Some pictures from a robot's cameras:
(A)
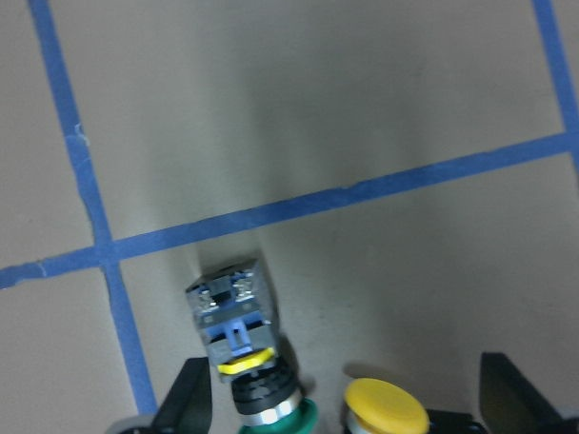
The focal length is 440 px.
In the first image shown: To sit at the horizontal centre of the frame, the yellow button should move left.
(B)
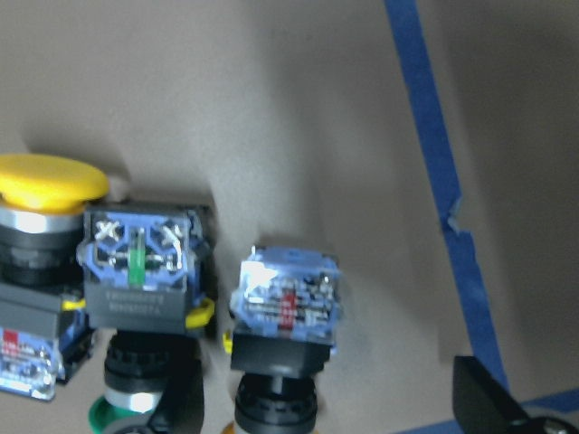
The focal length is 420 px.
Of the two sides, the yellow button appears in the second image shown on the left.
